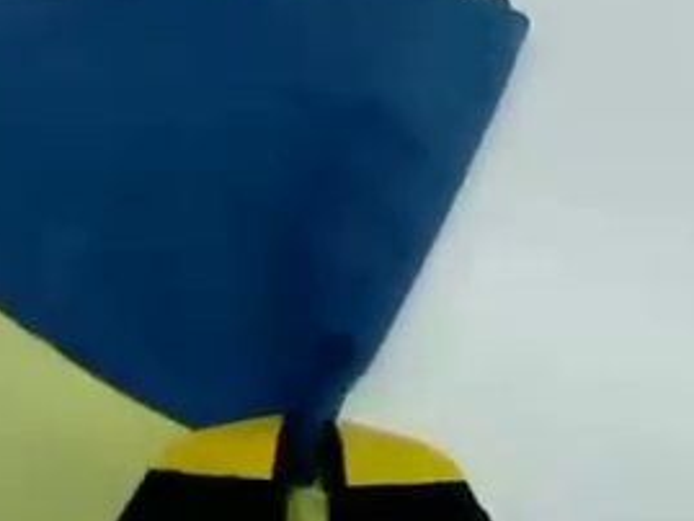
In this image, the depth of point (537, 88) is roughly 15 cm.
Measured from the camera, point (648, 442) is 12 cm away.
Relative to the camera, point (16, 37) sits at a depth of 16 cm.
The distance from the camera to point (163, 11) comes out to 16 cm.
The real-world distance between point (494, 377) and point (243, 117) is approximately 10 cm.
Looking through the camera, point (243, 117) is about 15 cm away.
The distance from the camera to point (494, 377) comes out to 13 cm.
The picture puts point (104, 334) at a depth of 13 cm.
